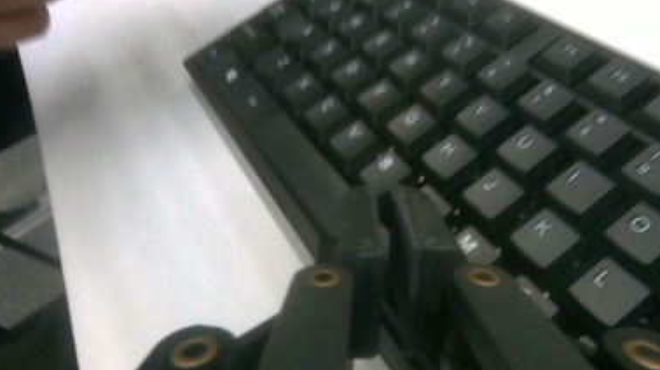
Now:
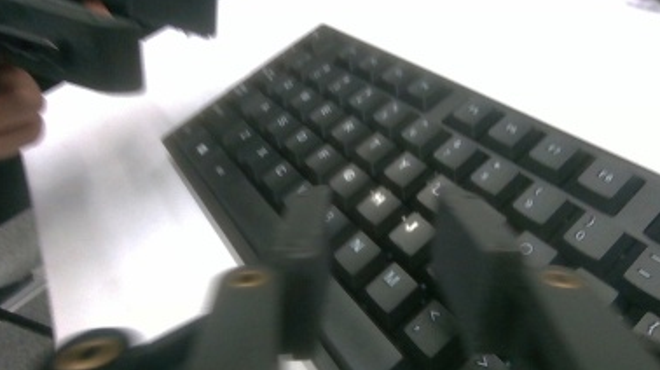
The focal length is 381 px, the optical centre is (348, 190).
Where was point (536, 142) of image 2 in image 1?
[652, 95]
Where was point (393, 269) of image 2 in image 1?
[470, 233]
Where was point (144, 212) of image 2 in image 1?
[160, 143]
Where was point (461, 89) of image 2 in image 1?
[552, 26]
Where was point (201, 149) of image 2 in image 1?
[230, 75]
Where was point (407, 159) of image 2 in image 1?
[485, 104]
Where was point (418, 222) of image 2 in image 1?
[499, 180]
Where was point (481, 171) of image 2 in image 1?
[579, 126]
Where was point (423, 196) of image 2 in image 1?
[504, 149]
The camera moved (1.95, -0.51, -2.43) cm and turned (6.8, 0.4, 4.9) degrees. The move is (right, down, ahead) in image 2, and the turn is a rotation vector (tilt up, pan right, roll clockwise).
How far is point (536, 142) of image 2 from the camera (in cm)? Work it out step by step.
Match in image 1: (652, 95)
Lens distortion: small
Corrected for the turn = (652, 95) rotated by (-6.8, -0.4, -4.9) degrees = (633, 118)
Disparity in x = 633 - 536 = 97 px
Pixels from centre = 633 - 348 = 285 px
Depth = (focal length · move right - pixels from centre · move ahead) / disparity = (381 · 1.95 - 285 · (-2.43)) / 97 = (742.95 - (-692.55)) / 97 = 1435.5 / 97 = 14.8 cm
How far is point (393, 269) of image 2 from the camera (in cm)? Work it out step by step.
Match in image 1: (470, 233)
Lens distortion: small
Corrected for the turn = (470, 233) rotated by (-6.8, -0.4, -4.9) degrees = (475, 269)
Disparity in x = 475 - 393 = 82 px
Pixels from centre = 475 - 348 = 127 px
Depth = (focal length · move right - pixels from centre · move ahead) / disparity = (381 · 1.95 - 127 · (-2.43)) / 82 = (742.95 - (-308.61)) / 82 = 1051.56 / 82 = 12.8 cm
